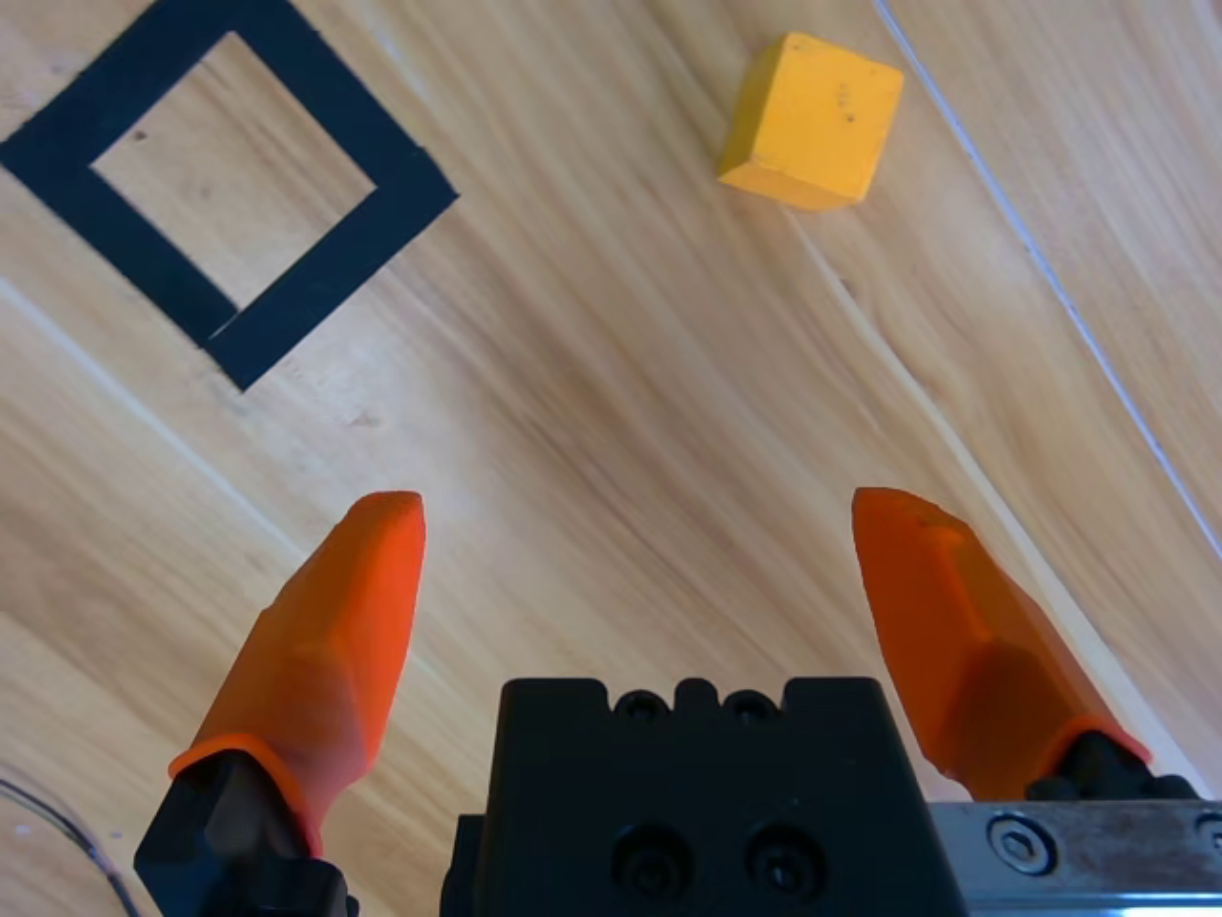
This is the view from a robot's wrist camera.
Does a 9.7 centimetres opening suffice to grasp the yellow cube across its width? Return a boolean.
true
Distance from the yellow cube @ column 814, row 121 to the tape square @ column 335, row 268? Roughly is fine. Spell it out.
sixteen centimetres
